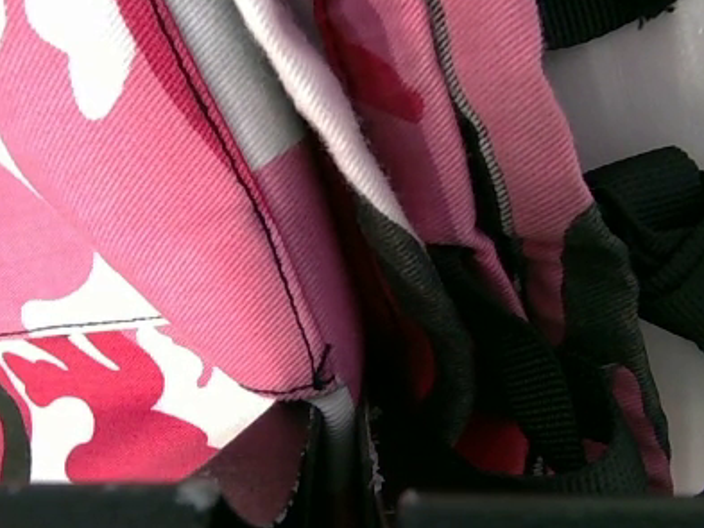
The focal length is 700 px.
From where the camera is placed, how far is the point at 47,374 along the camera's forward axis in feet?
0.627

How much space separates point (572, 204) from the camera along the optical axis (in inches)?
4.13

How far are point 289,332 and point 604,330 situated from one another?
0.165ft

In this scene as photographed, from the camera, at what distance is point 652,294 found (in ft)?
0.377

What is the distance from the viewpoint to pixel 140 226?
0.352ft

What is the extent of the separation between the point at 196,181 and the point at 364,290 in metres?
0.035

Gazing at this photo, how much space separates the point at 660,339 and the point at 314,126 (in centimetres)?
7.6

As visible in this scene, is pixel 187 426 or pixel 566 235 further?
pixel 187 426

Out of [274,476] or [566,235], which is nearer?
[274,476]

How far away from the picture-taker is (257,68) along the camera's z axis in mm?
100

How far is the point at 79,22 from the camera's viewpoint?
0.096 metres

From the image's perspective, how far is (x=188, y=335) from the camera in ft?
0.378

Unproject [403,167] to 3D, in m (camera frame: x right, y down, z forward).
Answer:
(0.008, -0.015, 0.108)

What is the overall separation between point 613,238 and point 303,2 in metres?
0.060

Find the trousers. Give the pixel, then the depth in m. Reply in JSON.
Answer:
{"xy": [101, 158], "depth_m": 0.104}

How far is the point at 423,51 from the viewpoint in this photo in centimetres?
10.0

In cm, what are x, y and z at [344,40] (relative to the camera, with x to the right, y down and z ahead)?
(-0.1, -3.3, 10.5)

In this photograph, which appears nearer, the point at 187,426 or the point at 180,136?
the point at 180,136
